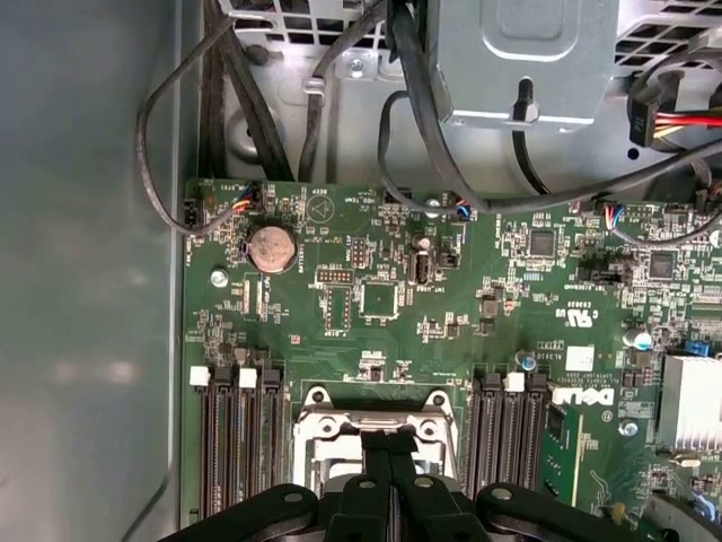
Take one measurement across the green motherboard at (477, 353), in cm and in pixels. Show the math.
True span ≈ 22.6 cm
Opposite edges: (183, 350), (665, 355)
Span in the image = sqrt((665 - 183)^2 + (355 - 350)^2) = 482 px
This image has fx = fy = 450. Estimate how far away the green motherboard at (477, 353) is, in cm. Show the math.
Distance from the camera = focal length * true span / span in the image = 450 * 22.6 / 482 = 21.1 cm
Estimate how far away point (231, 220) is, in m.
0.199
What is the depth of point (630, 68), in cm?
20.8
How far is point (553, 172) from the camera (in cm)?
21.5
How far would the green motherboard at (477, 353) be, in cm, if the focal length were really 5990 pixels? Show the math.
Distance from the camera = focal length * true span / span in the image = 5990 * 22.6 / 482 = 280.9 cm
